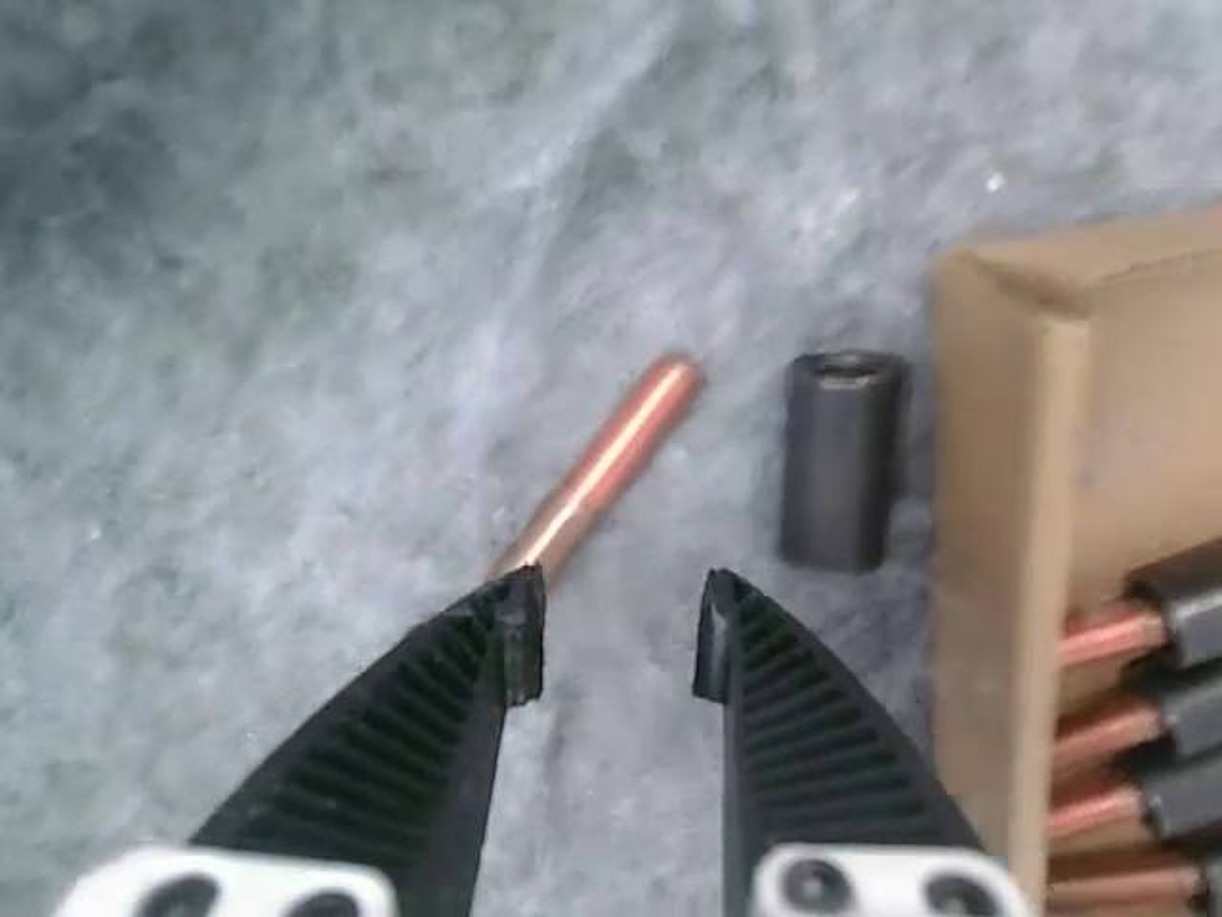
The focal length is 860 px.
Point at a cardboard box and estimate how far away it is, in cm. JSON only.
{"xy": [993, 480], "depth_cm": 12.2}
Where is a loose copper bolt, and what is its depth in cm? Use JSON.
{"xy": [602, 461], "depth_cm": 14.0}
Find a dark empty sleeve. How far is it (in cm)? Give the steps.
Position in the image: (841, 461)
Edge pixels: (839, 571), (849, 350)
Apparent size = sqrt((849 - 839)^2 + (571 - 350)^2) = 221 px
True size: about 3.6 cm
Distance = focal length * true size / apparent size = 860 * 3.6 / 221 = 14.0 cm
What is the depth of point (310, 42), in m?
0.120
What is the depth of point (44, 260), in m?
0.127
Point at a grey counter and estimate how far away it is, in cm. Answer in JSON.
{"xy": [289, 230], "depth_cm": 12.8}
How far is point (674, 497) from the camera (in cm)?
15.0
